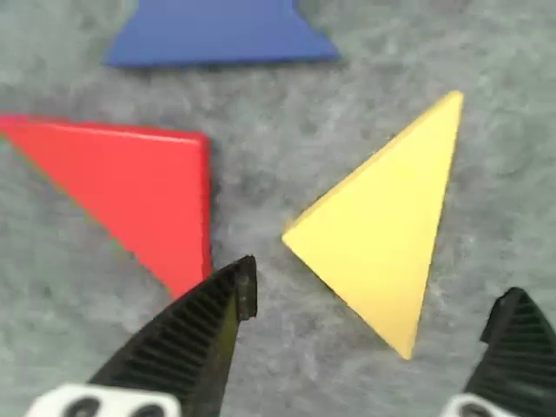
the point at (534, 168) vs the point at (338, 310), which is further away
point at (338, 310)
Find the depth of the point at (507, 344). [mm]
91
How much larger is the depth of the point at (356, 401) than that of the point at (100, 13)? [mm]
73
How far from the camera would you say the point at (41, 281) is? [mm]
160
